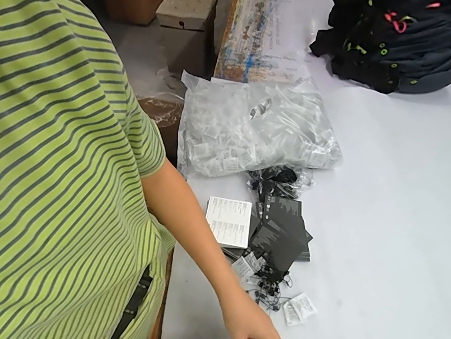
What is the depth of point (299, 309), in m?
0.484
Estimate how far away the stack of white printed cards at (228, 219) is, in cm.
50.7
